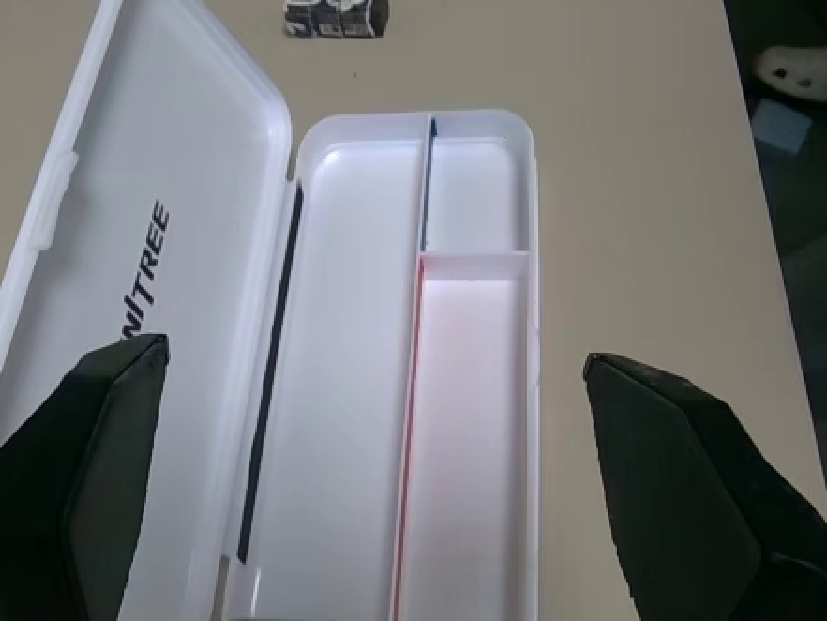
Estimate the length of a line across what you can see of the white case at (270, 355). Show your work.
Physical span ≈ 15.4 cm
Edge pixels: (8, 269), (539, 444)
Span in pixels = √((539 - 8)² + (444 - 269)²) = 559 px
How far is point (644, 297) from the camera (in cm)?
23.9
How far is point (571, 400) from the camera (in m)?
0.23
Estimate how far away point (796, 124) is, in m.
1.12
